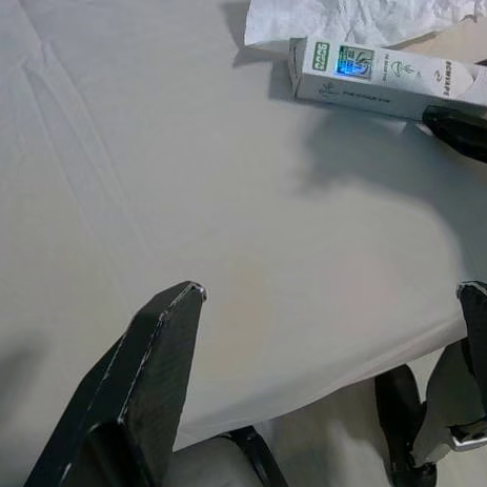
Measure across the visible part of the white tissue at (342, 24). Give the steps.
True size ~ 15.2 cm
Edge pixels: (246, 24), (454, 24)
Size in pixels = 454 - 246 = 208 px
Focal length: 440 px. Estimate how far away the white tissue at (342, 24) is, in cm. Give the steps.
Distance from the camera = focal length * true size / size in pixels = 440 * 15.2 / 208 = 32.2 cm
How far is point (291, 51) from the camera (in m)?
0.29
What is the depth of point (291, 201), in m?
0.27
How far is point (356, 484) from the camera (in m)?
0.64
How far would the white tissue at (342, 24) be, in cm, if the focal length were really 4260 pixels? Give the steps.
Distance from the camera = focal length * true size / size in pixels = 4260 * 15.2 / 208 = 311.3 cm
